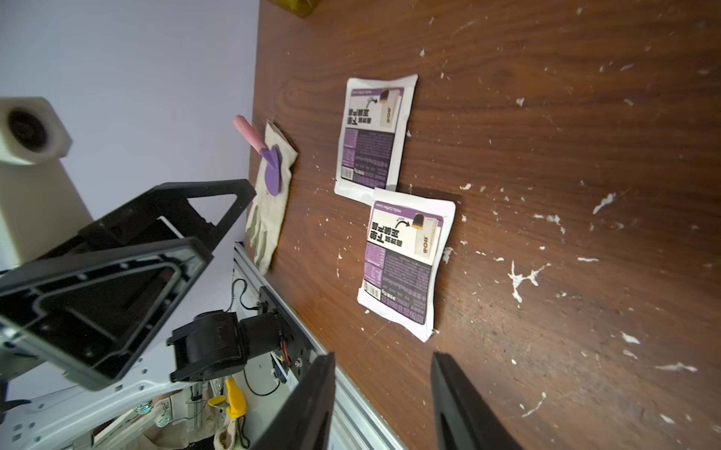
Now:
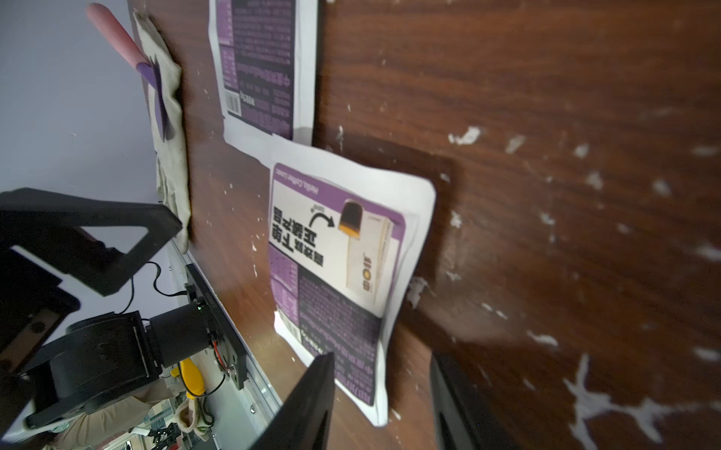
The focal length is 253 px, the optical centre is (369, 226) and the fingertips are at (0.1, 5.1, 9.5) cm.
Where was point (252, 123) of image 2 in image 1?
[360, 183]
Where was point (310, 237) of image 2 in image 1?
[395, 233]
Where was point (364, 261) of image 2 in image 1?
[424, 239]
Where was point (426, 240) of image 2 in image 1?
[451, 227]
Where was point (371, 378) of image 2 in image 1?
[425, 303]
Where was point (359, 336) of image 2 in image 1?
[420, 278]
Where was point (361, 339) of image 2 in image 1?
[420, 280]
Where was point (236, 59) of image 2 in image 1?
[355, 154]
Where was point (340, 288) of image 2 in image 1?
[411, 255]
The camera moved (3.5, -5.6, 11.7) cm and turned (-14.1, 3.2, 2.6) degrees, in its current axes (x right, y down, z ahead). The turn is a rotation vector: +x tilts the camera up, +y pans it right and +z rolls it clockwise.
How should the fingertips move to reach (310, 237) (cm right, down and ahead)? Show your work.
Same point in image 1: (395, 233)
Lens distortion: small
With the camera's turn undone = (395, 233) rotated by (14.1, -3.2, -2.6) degrees = (380, 169)
Shift in x = 380 - 310 = 70 px
Pixels from centre = 380 - 369 = 11 px
Depth = (focal length · move right - pixels from centre · move ahead) / shift = (253 · 3.5 - 11 · 11.7) / 70 = (885.5 - 128.7) / 70 = 756.8 / 70 = 10.8 cm
Right of the camera = (x - centre x) · depth / focal length = (310 - 369) · 10.8 / 253 = -2.5 cm
Down from the camera = (y - centre y) · depth / focal length = (237 - 226) · 10.8 / 253 = 0.5 cm
Offset = (right, down, depth) - fingertips = (-2.5, 0.5, 10.8) - (0.1, 5.1, 9.5) = (-2.6, -4.6, 1.3) cm
If I closed now, would that point be between the fingertips? no
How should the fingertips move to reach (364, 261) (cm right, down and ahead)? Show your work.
Same point in image 1: (424, 239)
Lens distortion: small
With the camera's turn undone = (424, 239) rotated by (14.1, -3.2, -2.6) degrees = (409, 174)
Shift in y = 174 - 261 = -87 px
Pixels from centre = 174 - 226 = -52 px
Depth = (focal length · move down - pixels from centre · move ahead) / shift = (253 · (-5.6) - (-52) · 11.7) / (-87) = (-1416.8 - (-608.4)) / (-87) = -808.4 / (-87) = 9.3 cm
Right of the camera = (x - centre x) · depth / focal length = (364 - 369) · 9.3 / 253 = -0.2 cm
Down from the camera = (y - centre y) · depth / focal length = (261 - 226) · 9.3 / 253 = 1.3 cm
Offset = (right, down, depth) - fingertips = (-0.2, 1.3, 9.3) - (0.1, 5.1, 9.5) = (-0.3, -3.8, -0.2) cm
If I closed now, would that point be between the fingertips? no
